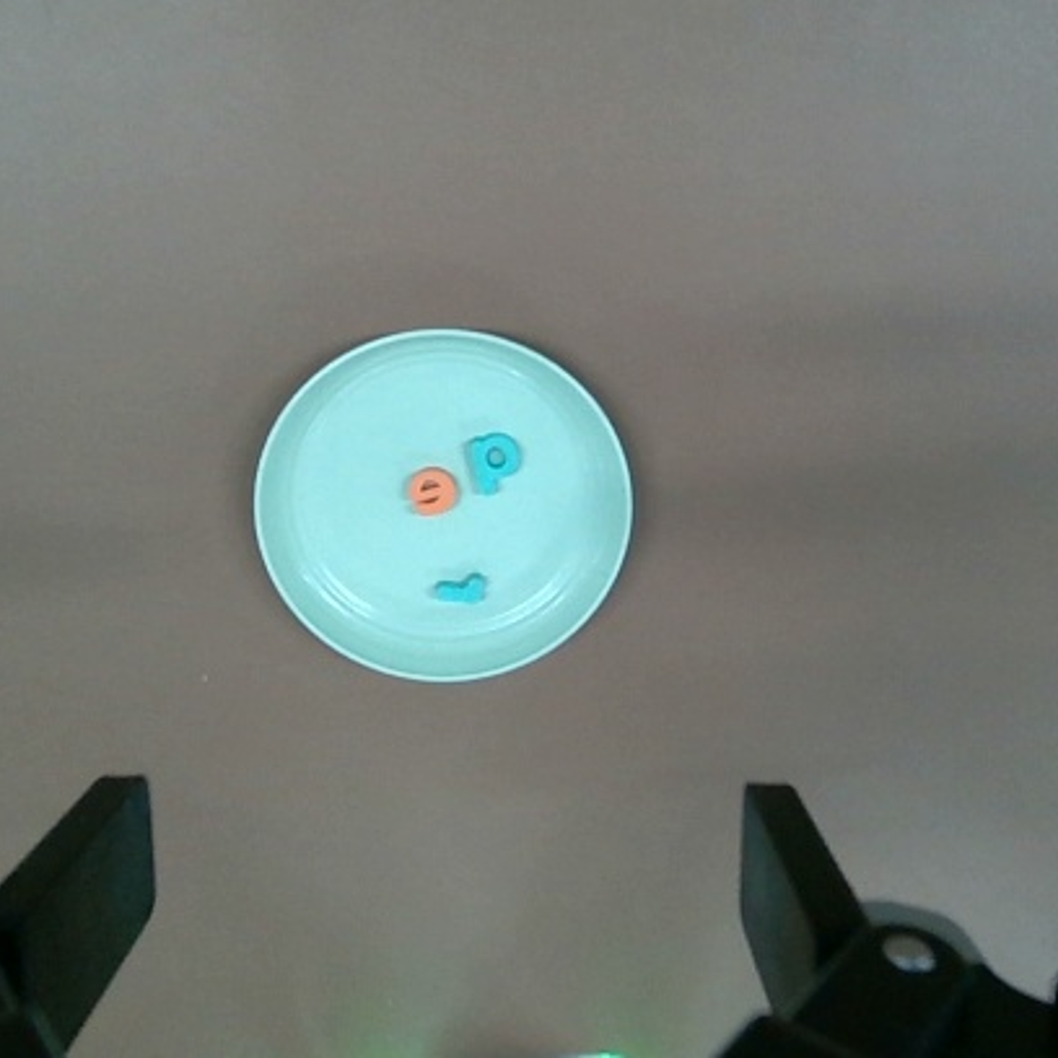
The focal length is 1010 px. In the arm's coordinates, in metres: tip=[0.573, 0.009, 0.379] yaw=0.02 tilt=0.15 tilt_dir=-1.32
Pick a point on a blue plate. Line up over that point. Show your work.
Blue plate: pixel (444, 481)
Where the gripper would land: (467, 366)
Error right in the image: about -0.014 m
Error up in the image: about -0.063 m
Image right, in the arm's axes = (cos(yaw), sin(yaw)) = (cos(0.02), sin(0.02)) = (1.000, 0.020)
Image up, in the arm's axes = (-sin(yaw), cos(yaw)) = (-0.020, 1.000)
Move = error right * image right + error up * image up = -0.014 * (1.000, 0.020) + (-0.063) * (-0.020, 1.000) = (-0.013, -0.063) m
Target = tip + move = (0.573, 0.009) + (-0.013, -0.063) = (0.560, -0.054) m
Distance to move = sqrt((-0.013)^2 + (-0.063)^2) = 0.064 m
Lined up before the move (within 0.02 m)? 0.064 >= 0.02, so no
